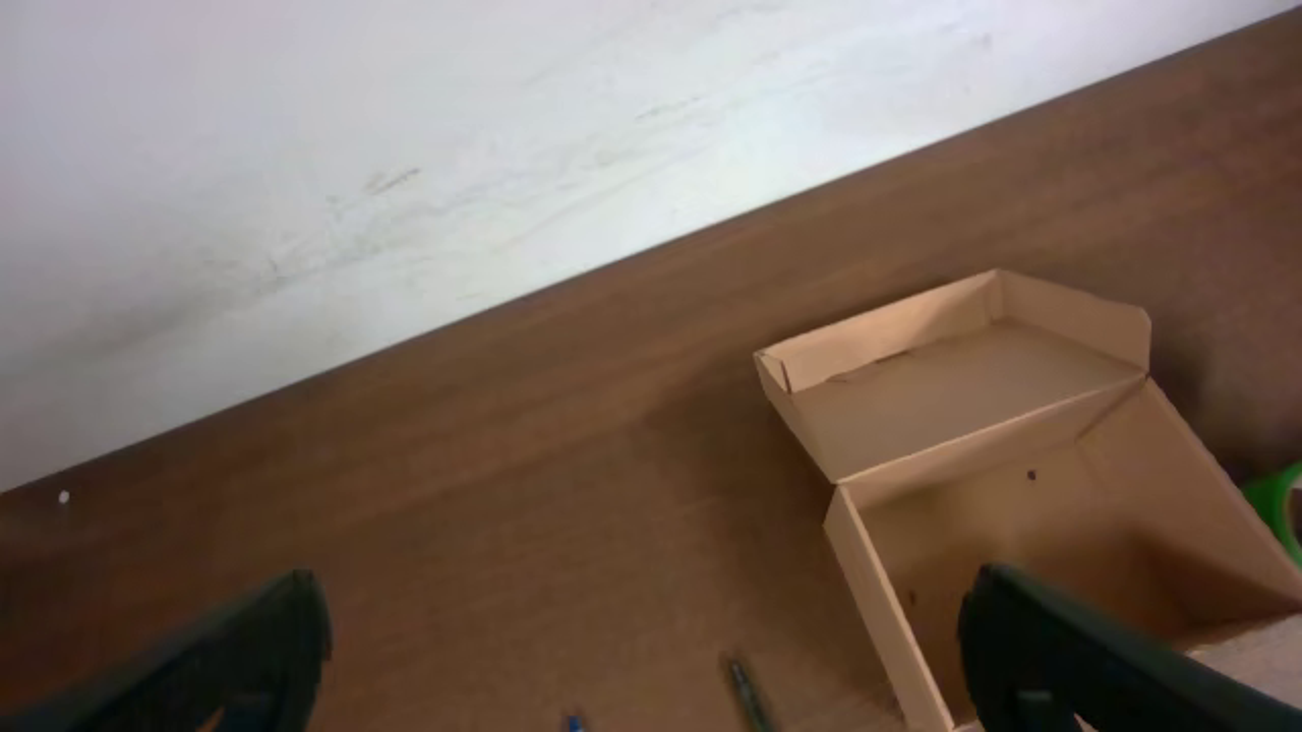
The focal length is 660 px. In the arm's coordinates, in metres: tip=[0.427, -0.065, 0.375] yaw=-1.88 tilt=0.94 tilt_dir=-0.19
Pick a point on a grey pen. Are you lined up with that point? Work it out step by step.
Grey pen: pixel (747, 694)
Spot straight below the gripper: (747, 682)
Gap right in the picture ~ -0.001 m
Gap up in the picture ~ -0.008 m
Picture right, in the arm's axes = (cos(yaw), sin(yaw)) = (cos(-1.88), sin(-1.88)) = (-0.304, -0.953)
Picture up, in the arm's axes = (-sin(yaw), cos(yaw)) = (0.953, -0.304)
Move = gap right * picture right + gap up * picture up = -0.001 * (-0.304, -0.953) + (-0.008) * (0.953, -0.304) = (-0.007, 0.003) m
Target = tip + move = (0.427, -0.065) + (-0.007, 0.003) = (0.420, -0.062) m
Distance to move = sqrt((-0.007)**2 + 0.003**2) = 0.008 m
Lined up (within 0.02 m)? 0.008 < 0.02, so yes
